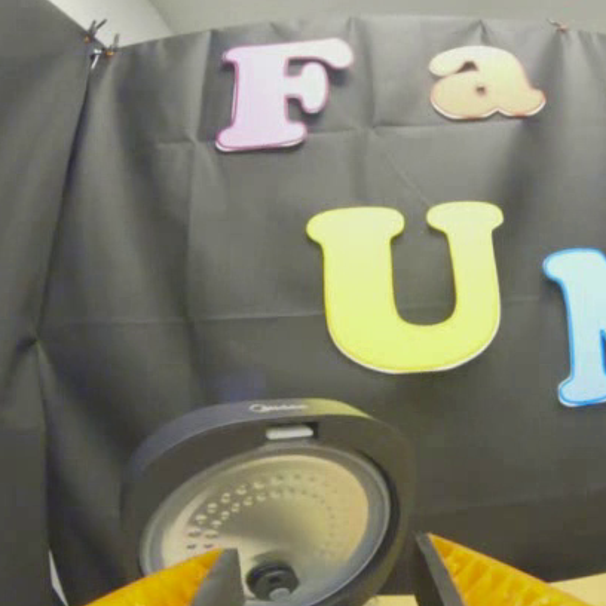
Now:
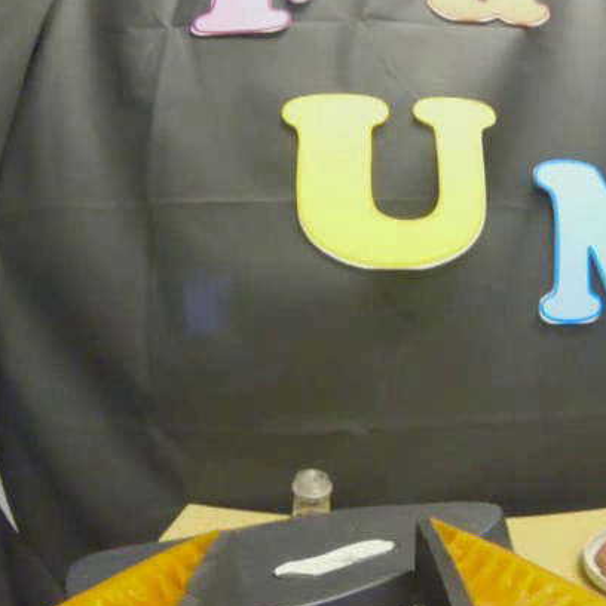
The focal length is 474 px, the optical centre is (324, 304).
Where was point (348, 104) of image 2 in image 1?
[366, 217]
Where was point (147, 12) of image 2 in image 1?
[173, 125]
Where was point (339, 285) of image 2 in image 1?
[369, 387]
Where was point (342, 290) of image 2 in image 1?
[371, 390]
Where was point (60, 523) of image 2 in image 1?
hidden
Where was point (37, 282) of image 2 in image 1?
[88, 387]
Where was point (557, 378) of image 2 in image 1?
[581, 454]
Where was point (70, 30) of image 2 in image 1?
[102, 141]
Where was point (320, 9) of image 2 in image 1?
[332, 118]
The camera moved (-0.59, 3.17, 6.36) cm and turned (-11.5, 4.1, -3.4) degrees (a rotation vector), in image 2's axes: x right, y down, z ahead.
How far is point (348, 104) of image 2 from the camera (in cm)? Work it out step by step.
In image 1: (366, 217)
Lens distortion: too large to triangulate
Depth ~ 68.6 cm
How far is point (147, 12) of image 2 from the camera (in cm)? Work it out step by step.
In image 1: (173, 125)
Lens distortion: too large to triangulate
Depth ~ 69.5 cm
